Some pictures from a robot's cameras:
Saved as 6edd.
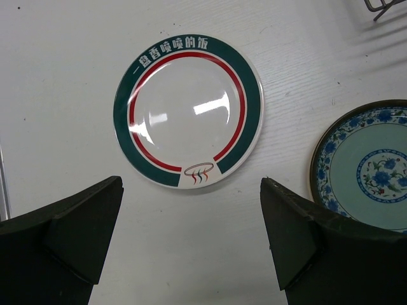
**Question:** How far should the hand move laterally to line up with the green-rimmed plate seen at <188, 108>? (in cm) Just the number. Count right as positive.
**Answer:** -0.9

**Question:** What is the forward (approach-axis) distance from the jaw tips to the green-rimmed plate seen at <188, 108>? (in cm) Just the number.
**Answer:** 15.1

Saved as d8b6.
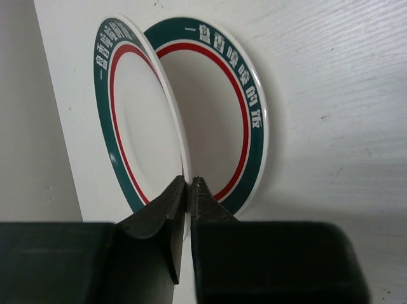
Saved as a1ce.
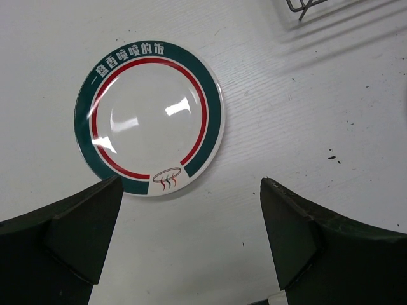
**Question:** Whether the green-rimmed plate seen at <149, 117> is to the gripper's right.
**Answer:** no

